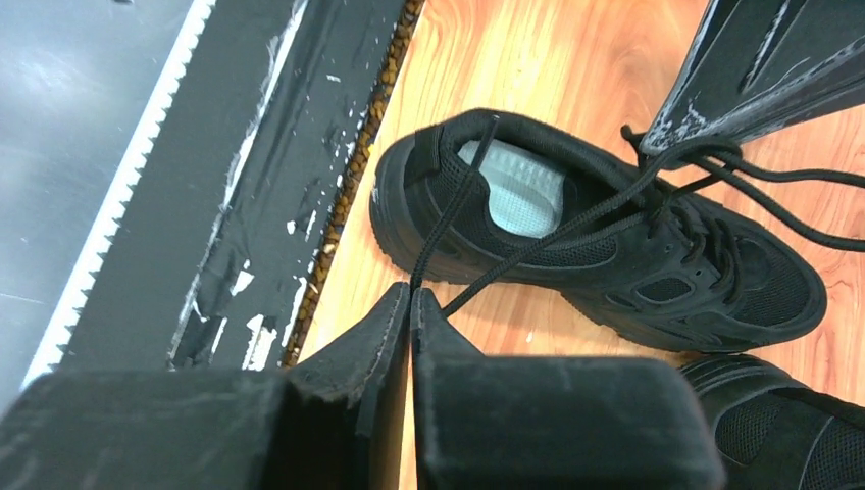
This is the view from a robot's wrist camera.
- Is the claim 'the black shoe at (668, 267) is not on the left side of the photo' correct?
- yes
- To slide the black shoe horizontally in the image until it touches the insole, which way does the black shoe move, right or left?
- left
